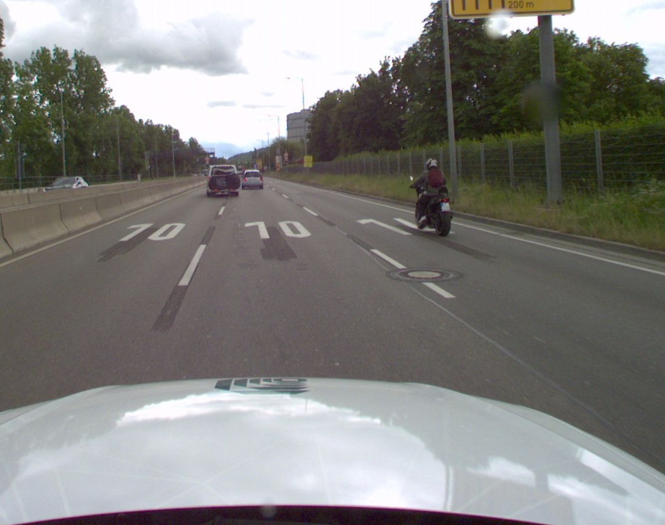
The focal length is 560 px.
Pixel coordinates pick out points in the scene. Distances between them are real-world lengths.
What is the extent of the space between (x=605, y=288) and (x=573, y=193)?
9.17m

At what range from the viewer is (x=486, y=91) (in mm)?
40264

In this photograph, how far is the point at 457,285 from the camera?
24.4 feet

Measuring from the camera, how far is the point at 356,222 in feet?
51.9

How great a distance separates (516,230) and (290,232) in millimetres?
5105

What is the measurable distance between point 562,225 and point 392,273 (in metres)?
5.70

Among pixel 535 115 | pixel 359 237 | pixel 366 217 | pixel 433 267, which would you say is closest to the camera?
pixel 433 267

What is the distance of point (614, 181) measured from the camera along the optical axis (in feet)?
53.4

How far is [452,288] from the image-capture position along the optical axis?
7.32m

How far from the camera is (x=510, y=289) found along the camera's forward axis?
7.37m

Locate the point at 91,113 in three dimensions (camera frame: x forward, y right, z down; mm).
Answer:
(73329, -34213, -20438)

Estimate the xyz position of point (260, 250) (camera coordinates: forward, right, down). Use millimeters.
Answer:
(10665, -1415, -243)

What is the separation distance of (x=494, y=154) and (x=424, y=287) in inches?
709

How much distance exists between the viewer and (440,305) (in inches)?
259

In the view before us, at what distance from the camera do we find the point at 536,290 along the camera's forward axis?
7.19 metres

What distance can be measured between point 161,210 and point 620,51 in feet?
120

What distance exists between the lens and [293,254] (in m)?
10.0

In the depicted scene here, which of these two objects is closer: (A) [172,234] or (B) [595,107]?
(A) [172,234]

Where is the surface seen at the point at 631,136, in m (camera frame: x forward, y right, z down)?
(15.34, 7.54, -3.30)

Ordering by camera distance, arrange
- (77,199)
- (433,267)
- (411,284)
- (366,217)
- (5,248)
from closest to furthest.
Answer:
(411,284)
(433,267)
(5,248)
(77,199)
(366,217)

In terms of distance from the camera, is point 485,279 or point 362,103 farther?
point 362,103

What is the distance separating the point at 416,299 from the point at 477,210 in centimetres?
1038
